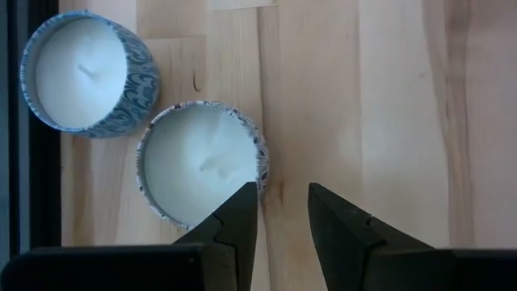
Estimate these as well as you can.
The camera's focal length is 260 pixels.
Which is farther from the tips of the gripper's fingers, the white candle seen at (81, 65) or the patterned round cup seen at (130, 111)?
the white candle

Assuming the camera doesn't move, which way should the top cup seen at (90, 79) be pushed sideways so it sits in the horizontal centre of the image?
right

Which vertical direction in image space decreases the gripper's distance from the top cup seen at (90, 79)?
up

